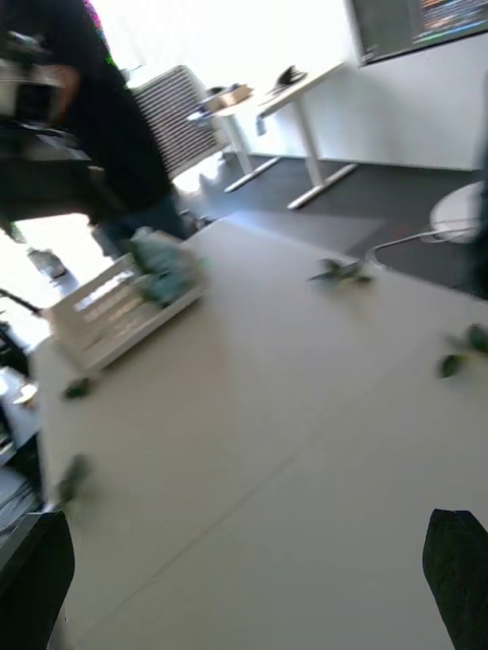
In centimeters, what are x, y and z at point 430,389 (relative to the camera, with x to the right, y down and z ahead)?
(25.4, 8.4, 52.7)

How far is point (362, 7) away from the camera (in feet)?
5.859

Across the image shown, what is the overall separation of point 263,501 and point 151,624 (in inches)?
7.32

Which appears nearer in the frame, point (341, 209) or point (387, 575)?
point (387, 575)

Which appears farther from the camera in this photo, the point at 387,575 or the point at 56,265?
the point at 56,265

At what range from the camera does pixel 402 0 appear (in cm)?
163.1

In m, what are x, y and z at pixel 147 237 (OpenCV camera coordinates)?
(-0.215, -0.212, 0.946)

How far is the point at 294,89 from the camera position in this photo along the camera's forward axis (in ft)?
8.217

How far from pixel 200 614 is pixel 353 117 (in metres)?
2.971

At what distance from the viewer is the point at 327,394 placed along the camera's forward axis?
23.35 inches

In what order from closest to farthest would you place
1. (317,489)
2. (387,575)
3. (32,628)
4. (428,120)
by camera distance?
1. (32,628)
2. (387,575)
3. (317,489)
4. (428,120)

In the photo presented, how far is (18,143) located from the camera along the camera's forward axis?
36.2 cm

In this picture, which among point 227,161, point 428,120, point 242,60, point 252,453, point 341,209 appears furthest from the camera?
point 227,161

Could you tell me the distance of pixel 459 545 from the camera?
0.280 feet

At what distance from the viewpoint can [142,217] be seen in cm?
135.5

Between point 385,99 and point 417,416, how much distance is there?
2.494 metres

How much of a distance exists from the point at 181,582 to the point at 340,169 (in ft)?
10.044

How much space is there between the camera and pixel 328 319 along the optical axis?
715mm

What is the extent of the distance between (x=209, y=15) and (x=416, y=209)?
252.4 cm

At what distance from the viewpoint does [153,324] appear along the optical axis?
0.895m

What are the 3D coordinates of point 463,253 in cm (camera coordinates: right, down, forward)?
(101.2, -33.0, 179.0)

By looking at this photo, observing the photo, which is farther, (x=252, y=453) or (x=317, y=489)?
(x=252, y=453)

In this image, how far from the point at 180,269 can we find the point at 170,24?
404.2 cm
